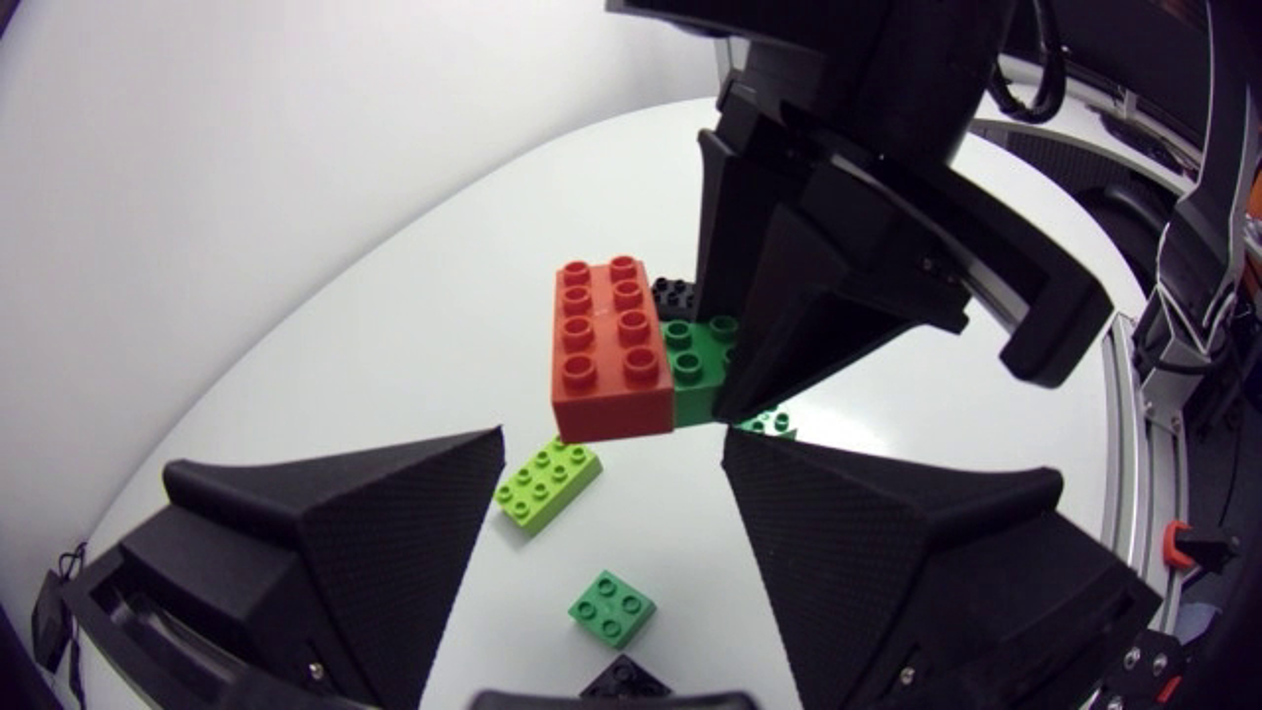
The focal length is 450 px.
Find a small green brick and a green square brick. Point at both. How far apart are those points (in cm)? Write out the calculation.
Small green brick: at (612, 610), depth ≈ 18.7 cm
Green square brick: at (699, 342), depth ≈ 14.8 cm
Gap across the image ≈ 13.8 cm
Depth gap = 18.7 - 14.8 = 3.9 cm
Total distance = √(gap across the image² + depth gap²) = √(13.8² + 3.9²) = 14.3 cm
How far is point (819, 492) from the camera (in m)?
0.071
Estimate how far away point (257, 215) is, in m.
0.460
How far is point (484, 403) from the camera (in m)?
0.335
